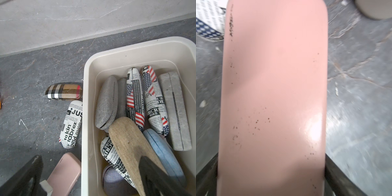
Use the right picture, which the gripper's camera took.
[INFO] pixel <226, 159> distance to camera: 2.5 in.
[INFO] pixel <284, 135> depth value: 2.8 in.
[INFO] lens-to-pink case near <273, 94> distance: 2.8 in.
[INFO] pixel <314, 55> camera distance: 3.0 in.
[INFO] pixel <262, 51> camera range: 2.7 in.
